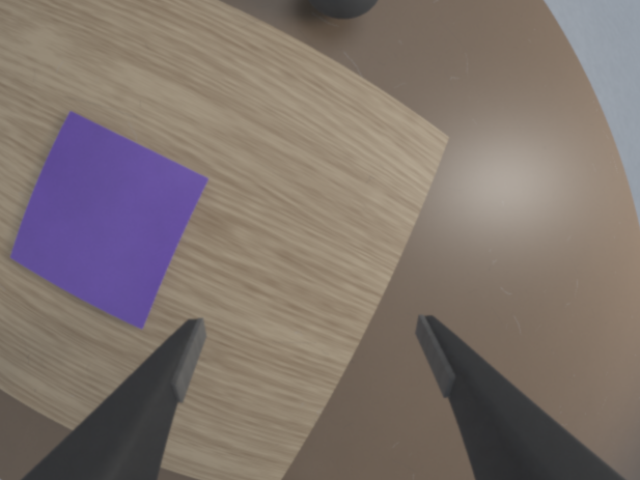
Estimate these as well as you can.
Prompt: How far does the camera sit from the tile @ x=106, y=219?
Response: Somewhere near 145 millimeters.

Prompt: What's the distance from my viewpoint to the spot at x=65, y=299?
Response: Approximately 144 millimeters.

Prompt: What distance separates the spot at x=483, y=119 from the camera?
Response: Roughly 212 millimeters from the viewpoint.

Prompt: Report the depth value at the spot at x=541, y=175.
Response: 233 millimeters or so.

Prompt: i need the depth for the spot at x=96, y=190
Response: Around 142 millimeters.

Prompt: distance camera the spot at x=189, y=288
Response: Close to 163 millimeters.

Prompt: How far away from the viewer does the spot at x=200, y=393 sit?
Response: 168 millimeters from the camera.

